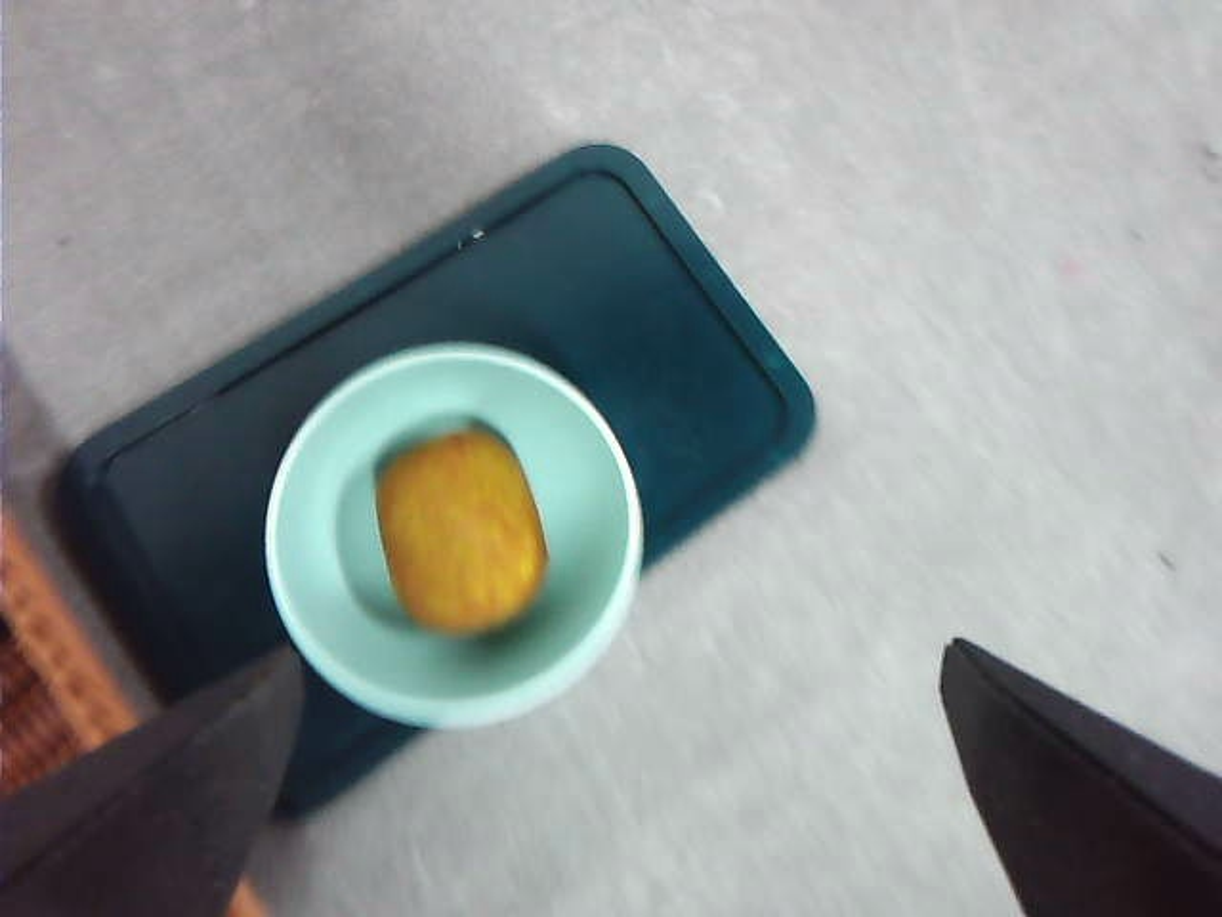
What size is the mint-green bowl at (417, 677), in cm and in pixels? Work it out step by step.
Actual size ≈ 12.8 cm
Opposite edges: (453, 344), (453, 726)
Apparent size = 726 − 344 = 382 px
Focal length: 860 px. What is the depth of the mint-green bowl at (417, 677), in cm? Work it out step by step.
Depth = focal length × actual size ÷ apparent size = 860 × 12.8 ÷ 382 = 28.8 cm
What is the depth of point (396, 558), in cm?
30.3
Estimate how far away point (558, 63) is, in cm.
38.9
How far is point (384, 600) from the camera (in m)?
0.320
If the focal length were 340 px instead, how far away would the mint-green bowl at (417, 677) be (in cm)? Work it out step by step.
Depth = focal length × actual size ÷ apparent size = 340 × 12.8 ÷ 382 = 11.4 cm
